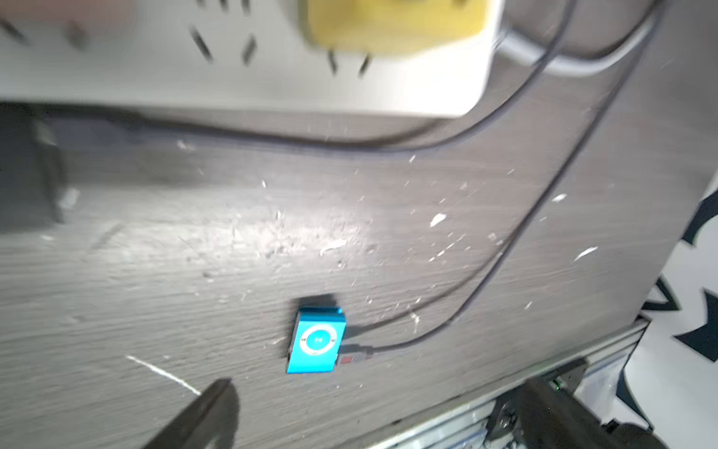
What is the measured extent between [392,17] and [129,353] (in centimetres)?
17.4

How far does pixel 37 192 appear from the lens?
0.381 feet

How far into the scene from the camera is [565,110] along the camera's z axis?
22.9 cm

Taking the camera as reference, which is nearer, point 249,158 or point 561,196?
point 249,158

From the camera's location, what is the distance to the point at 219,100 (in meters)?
0.114

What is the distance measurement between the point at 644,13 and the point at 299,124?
27.8cm

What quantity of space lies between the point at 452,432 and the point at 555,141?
11.96 inches

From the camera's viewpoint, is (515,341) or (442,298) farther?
(515,341)

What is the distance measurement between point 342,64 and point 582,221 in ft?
1.001

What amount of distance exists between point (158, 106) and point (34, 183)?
47 mm

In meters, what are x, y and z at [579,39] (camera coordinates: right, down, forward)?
(0.149, -0.117, 0.207)

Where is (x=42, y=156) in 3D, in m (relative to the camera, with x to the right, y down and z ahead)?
(-0.107, -0.022, 0.113)

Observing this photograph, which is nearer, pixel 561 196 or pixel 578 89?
pixel 578 89

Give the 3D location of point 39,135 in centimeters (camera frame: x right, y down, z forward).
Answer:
(-10.6, -2.8, 11.0)

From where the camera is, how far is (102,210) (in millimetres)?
127

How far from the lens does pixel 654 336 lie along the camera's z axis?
0.574 m

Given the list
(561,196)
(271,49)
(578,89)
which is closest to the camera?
(271,49)

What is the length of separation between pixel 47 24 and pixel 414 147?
150 mm

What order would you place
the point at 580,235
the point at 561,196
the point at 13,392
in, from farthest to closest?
the point at 580,235
the point at 561,196
the point at 13,392

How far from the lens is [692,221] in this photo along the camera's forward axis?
1.696 feet

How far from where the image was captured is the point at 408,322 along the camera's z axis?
245 millimetres

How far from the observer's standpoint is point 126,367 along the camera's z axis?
0.157 metres

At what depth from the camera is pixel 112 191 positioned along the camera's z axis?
125 millimetres
